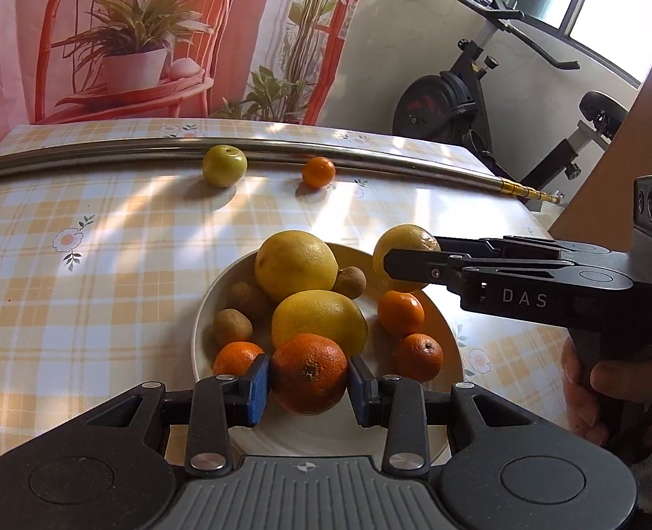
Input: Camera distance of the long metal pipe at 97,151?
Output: 29.9 cm
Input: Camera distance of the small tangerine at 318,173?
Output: 36.6 cm
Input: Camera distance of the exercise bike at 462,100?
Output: 110.0 cm
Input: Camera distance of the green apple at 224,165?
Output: 31.5 cm
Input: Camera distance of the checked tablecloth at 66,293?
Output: 20.3 cm
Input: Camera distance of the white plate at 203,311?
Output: 20.5 cm
